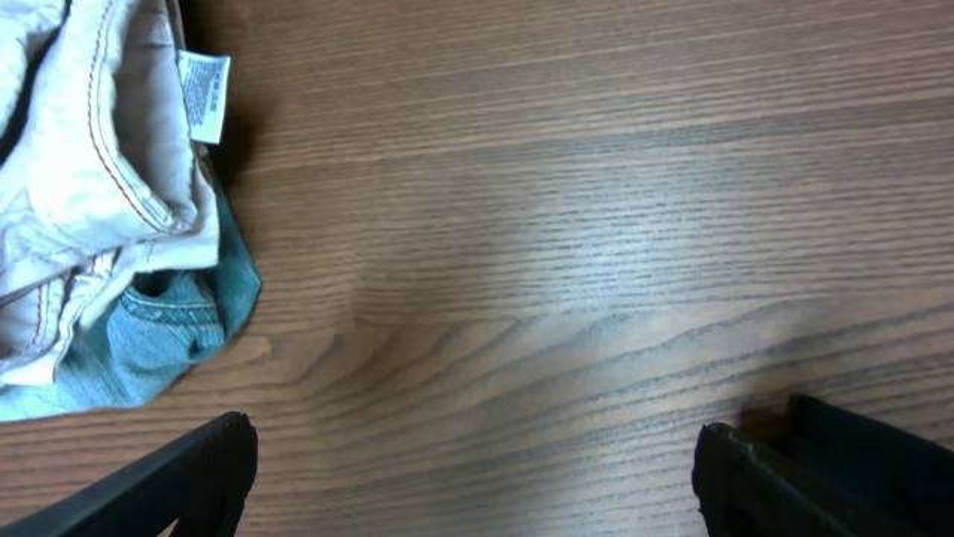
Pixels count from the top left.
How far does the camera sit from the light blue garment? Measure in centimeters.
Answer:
I'd say 20.7 cm.
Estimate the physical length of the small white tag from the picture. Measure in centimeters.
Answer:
Somewhere around 3.6 cm.
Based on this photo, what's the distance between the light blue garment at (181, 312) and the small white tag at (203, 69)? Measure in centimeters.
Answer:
Around 10.4 cm, point to point.
